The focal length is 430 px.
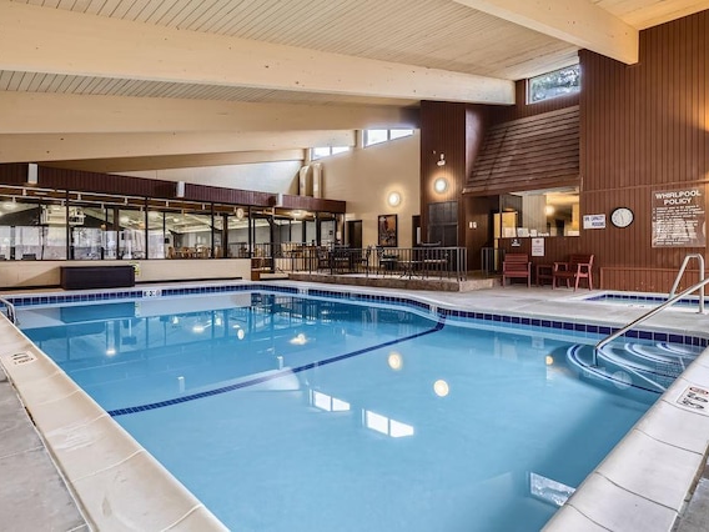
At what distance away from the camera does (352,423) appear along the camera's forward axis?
9.19ft

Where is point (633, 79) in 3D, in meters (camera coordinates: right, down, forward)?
(5.18, -3.46, 7.84)

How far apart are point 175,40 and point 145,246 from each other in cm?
761

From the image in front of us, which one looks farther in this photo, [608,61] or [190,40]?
[608,61]

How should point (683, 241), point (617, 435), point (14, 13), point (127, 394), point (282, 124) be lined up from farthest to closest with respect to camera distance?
1. point (282, 124)
2. point (683, 241)
3. point (14, 13)
4. point (127, 394)
5. point (617, 435)

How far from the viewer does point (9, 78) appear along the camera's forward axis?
6111 millimetres

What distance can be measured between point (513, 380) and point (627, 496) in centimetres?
233

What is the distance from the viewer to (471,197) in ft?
35.8

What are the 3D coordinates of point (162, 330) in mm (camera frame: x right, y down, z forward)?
(-2704, 908, 6153)

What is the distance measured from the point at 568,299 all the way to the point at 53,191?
1140cm

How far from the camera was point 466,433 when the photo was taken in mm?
2641

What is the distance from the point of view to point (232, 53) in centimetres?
593

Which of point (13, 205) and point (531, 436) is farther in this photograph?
point (13, 205)

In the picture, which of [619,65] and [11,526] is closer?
[11,526]

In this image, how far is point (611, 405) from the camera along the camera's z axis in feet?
10.0

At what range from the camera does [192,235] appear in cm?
1312

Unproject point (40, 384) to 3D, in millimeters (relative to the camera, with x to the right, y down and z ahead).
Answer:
(-1932, 726, 2701)

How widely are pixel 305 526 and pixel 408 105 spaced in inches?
470

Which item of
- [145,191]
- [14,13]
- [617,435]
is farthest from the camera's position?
[145,191]

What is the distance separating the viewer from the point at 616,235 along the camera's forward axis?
8134 mm

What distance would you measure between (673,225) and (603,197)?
131 cm

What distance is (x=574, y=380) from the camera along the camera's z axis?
363 cm

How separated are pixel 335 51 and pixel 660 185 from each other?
617 centimetres
